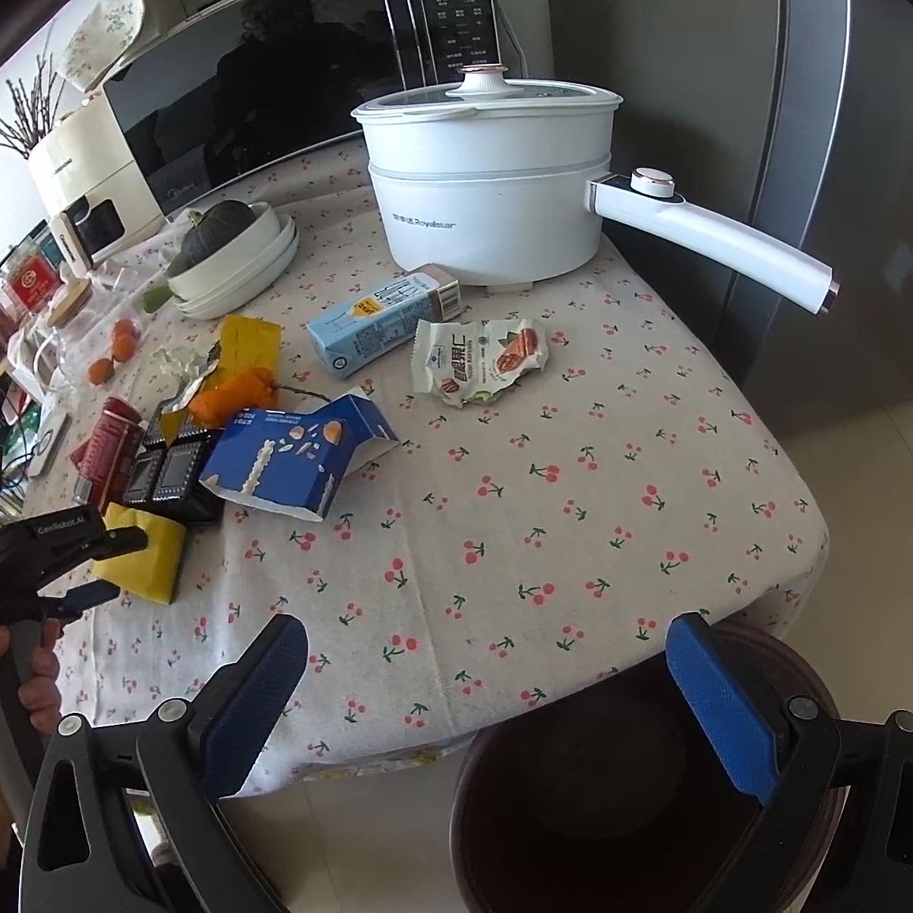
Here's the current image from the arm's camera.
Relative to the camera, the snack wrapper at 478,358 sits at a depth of 12.0 in.
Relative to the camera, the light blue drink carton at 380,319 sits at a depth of 11.6 in.
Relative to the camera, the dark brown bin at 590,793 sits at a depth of 15.5 in.
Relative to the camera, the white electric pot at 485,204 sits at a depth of 10.8 in.
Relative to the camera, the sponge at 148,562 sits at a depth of 9.0 in.
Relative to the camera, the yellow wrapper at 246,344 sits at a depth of 11.4 in.
